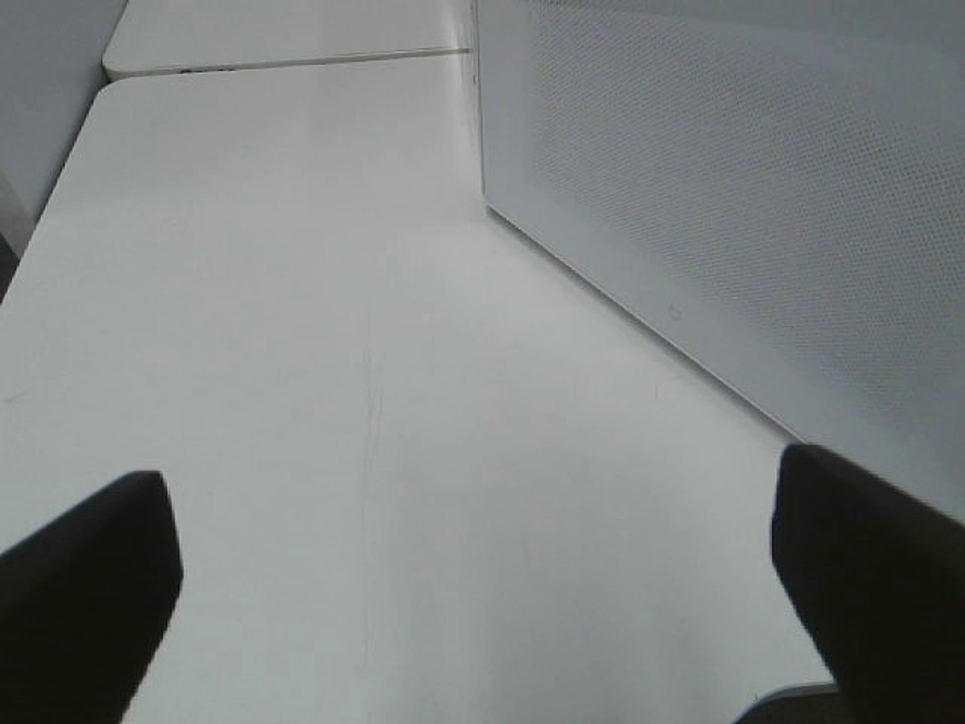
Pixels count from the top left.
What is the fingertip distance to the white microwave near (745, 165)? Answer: around 27.2 centimetres
